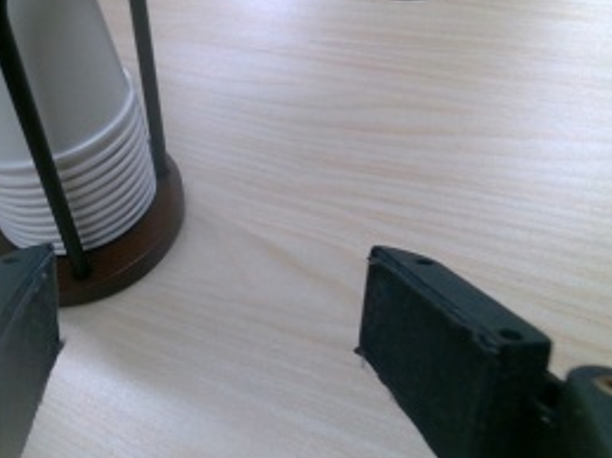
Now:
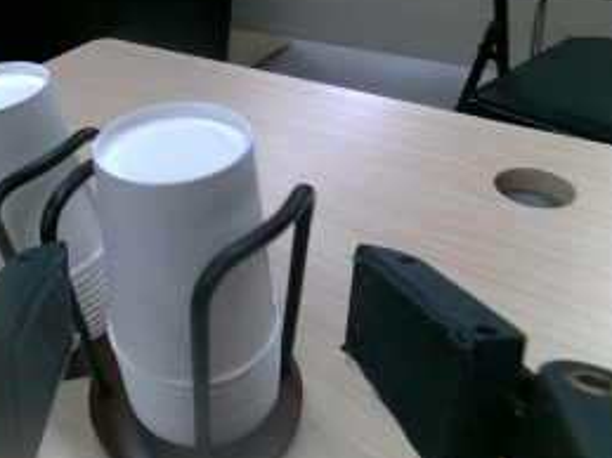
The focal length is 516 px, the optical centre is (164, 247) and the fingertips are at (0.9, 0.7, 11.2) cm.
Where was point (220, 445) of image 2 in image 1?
[94, 245]
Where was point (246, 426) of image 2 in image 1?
[120, 222]
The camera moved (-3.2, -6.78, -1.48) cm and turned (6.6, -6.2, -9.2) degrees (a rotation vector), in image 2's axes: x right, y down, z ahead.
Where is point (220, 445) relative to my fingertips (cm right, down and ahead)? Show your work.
Same point in image 1: (94, 245)
Lens distortion: small
Without the rotation = (94, 245) rotated by (-6.6, 6.2, 9.2) degrees = (146, 298)
Disparity in y = 298 - 445 = -147 px
Pixels from centre = 298 - 247 = 51 px
Depth = (focal length · move down - pixels from centre · move ahead) / disparity = (516 · (-6.78) - 51 · (-1.48)) / (-147) = (-3498.48 - (-75.48)) / (-147) = -3423 / (-147) = 23.3 cm
Right of the camera = (x - centre x) · depth / focal length = (220 - 164) · 23.3 / 516 = 2.5 cm
Down from the camera = (y - centre y) · depth / focal length = (445 - 247) · 23.3 / 516 = 8.9 cm
From the fingertips = (right, down, depth) - fingertips = (2.5, 8.9, 23.3) - (0.9, 0.7, 11.2) = (1.6, 8.2, 12.1) cm
Between the fingers? no
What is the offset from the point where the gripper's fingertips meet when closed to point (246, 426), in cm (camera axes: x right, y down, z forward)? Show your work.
Same point in image 1: (120, 222)
Lens distortion: small
Without the rotation = (120, 222) rotated by (-6.6, 6.2, 9.2) degrees = (176, 279)
Disparity in y = 279 - 426 = -147 px
Pixels from centre = 279 - 247 = 32 px
Depth = (focal length · move down - pixels from centre · move ahead) / disparity = (516 · (-6.78) - 32 · (-1.48)) / (-147) = (-3498.48 - (-47.36)) / (-147) = -3451.12 / (-147) = 23.5 cm
Right of the camera = (x - centre x) · depth / focal length = (246 - 164) · 23.5 / 516 = 3.7 cm
Down from the camera = (y - centre y) · depth / focal length = (426 - 247) · 23.5 / 516 = 8.2 cm
From the fingertips = (right, down, depth) - fingertips = (3.7, 8.2, 23.5) - (0.9, 0.7, 11.2) = (2.8, 7.5, 12.3) cm
Between the fingers? no
